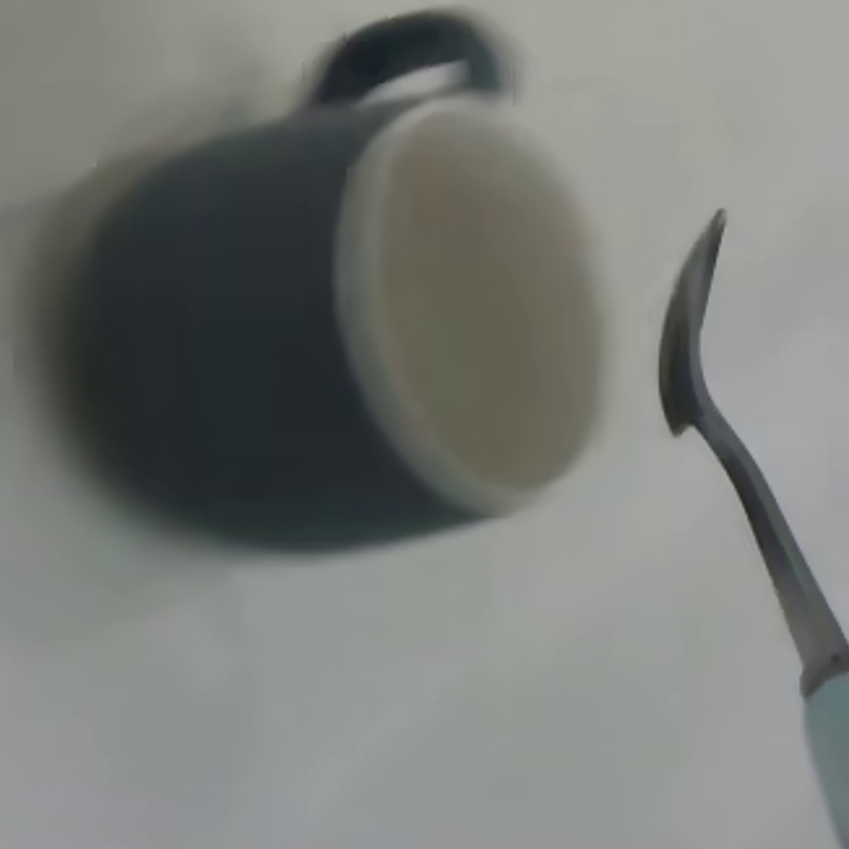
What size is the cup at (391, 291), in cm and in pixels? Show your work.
True span: about 11.5 cm
Opposite edges: (91, 439), (573, 203)
Apparent span = sqrt((573 - 91)^2 + (439 - 203)^2) = 537 px
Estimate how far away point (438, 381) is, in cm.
30.9
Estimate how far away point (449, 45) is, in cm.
35.1
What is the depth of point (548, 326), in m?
0.337
